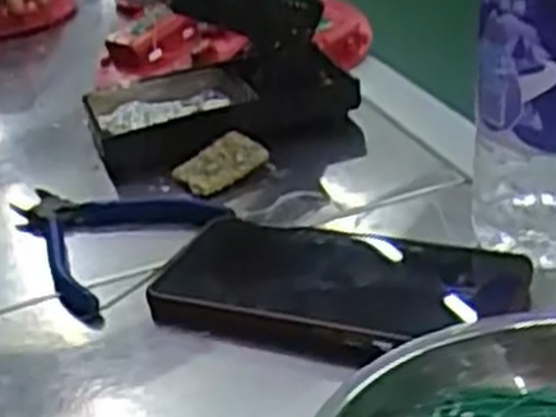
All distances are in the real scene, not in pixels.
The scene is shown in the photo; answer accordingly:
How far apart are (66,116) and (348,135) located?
310 mm

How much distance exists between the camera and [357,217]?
1.749 ft

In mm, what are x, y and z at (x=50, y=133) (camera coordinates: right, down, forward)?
(-204, -67, 862)

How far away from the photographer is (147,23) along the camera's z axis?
0.76 meters

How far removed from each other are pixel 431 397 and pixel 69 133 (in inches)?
22.25

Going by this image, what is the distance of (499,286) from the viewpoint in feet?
1.47

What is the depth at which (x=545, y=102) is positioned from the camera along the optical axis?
420 millimetres

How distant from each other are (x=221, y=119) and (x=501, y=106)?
211 mm

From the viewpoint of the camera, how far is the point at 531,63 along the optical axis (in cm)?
41.1

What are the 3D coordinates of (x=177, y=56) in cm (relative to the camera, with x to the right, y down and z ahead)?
(-7.3, -11.0, 70.6)

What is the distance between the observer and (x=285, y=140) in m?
0.61

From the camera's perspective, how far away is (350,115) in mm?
638

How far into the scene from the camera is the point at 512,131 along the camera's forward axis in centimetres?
43.2

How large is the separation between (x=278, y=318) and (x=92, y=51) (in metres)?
0.50

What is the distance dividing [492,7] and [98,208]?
0.24 metres

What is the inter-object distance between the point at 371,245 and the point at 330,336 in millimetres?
66

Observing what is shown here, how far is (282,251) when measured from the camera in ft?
1.53

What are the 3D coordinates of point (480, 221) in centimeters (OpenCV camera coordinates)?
(10.2, 0.7, 48.8)
